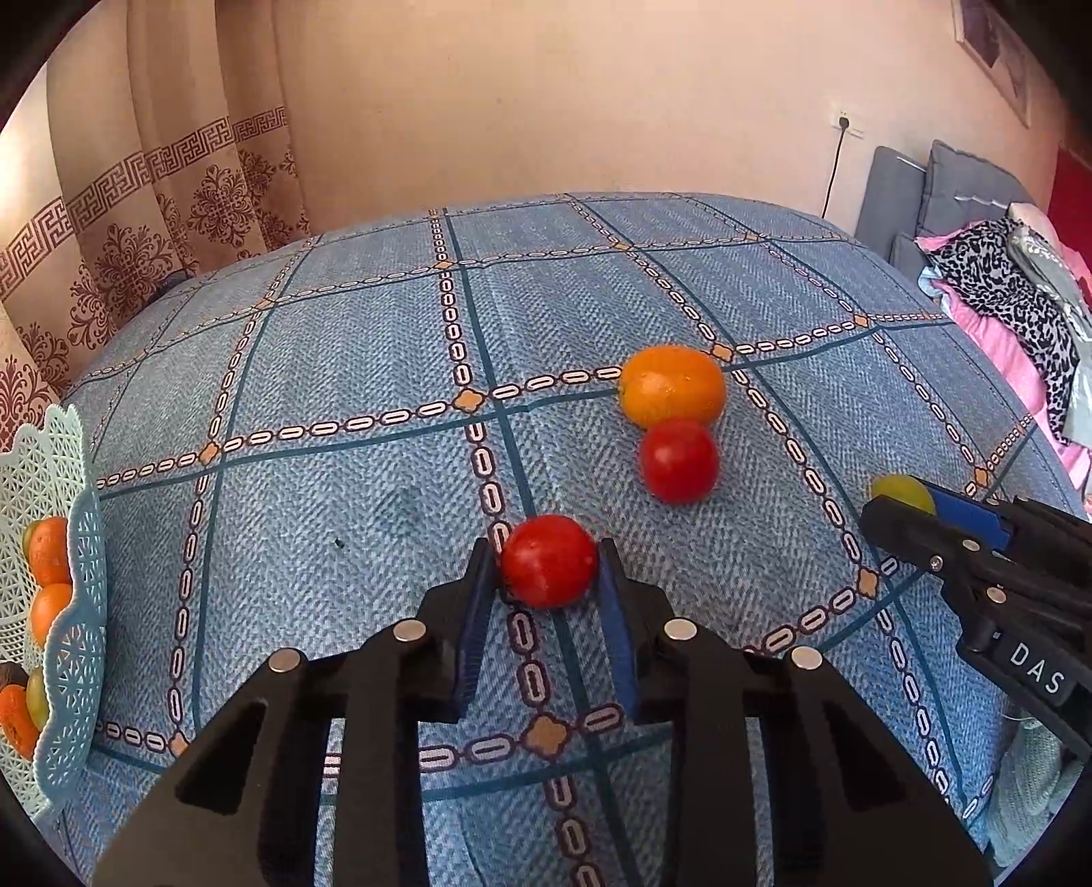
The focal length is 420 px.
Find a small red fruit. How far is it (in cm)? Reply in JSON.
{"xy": [549, 561], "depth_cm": 11.0}
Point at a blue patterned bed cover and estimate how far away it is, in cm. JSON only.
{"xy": [340, 512], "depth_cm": 13.8}
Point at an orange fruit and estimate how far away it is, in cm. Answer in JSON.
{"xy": [673, 386], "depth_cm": 14.3}
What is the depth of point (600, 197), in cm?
36.2
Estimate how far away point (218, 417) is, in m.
0.163
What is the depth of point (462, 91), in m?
0.654
